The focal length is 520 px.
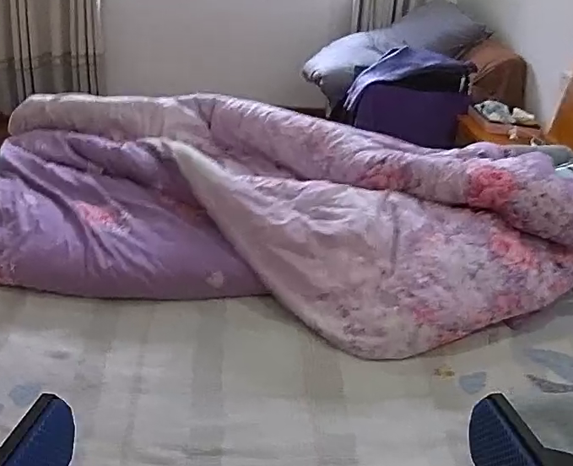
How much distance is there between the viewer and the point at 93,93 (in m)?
3.052

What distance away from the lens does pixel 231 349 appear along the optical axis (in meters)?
0.935

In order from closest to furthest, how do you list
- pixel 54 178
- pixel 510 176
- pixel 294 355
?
pixel 294 355 < pixel 510 176 < pixel 54 178

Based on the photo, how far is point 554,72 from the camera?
2.068 m

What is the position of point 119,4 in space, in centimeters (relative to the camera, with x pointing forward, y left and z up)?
(290.1, 103.0, 143.8)

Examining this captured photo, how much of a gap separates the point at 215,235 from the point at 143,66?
2393 mm

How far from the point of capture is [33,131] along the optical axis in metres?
1.417

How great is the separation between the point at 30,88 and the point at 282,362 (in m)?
2.912

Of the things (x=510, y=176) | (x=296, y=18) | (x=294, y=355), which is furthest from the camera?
(x=296, y=18)

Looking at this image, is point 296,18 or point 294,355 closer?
point 294,355

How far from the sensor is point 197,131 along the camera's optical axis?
1.496 meters

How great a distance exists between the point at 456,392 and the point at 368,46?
2.187 meters

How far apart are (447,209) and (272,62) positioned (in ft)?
7.668

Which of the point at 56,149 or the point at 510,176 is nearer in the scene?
the point at 510,176

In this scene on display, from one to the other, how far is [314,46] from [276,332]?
8.468 feet

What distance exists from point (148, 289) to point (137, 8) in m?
2.531

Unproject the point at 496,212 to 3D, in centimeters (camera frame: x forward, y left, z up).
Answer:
(108.7, -46.7, 4.9)

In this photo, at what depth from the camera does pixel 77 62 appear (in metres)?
2.964

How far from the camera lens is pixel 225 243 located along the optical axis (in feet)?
3.563

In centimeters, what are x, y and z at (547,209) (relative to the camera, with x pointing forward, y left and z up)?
(102.6, -56.7, 5.5)

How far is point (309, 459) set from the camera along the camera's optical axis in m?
0.747

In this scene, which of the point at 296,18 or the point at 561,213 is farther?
the point at 296,18

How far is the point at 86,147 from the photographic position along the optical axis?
1320mm
